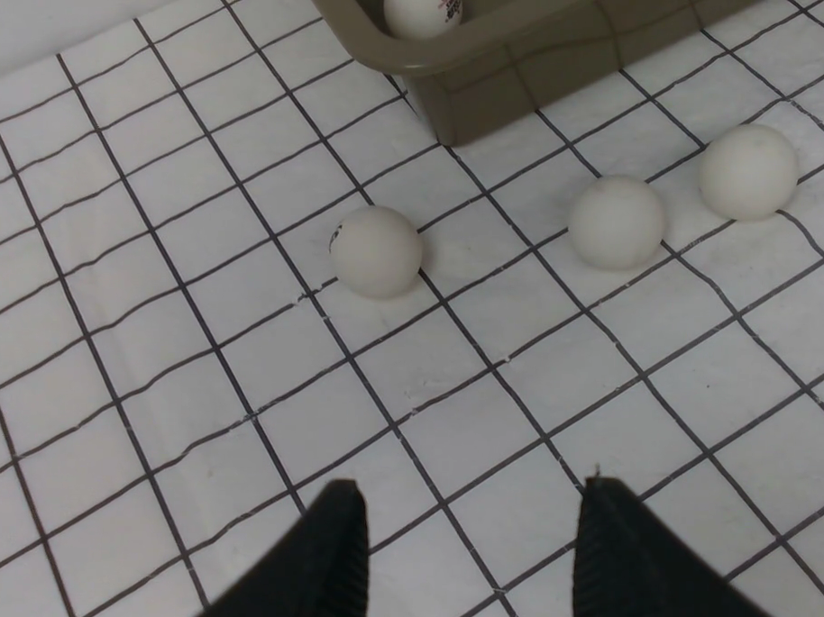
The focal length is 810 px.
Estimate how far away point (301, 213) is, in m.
0.390
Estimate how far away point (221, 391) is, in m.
0.349
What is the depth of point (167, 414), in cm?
34.7
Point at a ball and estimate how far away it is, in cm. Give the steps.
Pixel: (747, 176)
Endpoints: (749, 125), (749, 220)
Span in the image = 220 - 125 = 95 px
Real span ≈ 3.9 cm
Depth = focal length × real span / span in the image = 810 × 3.9 / 95 = 33.3 cm
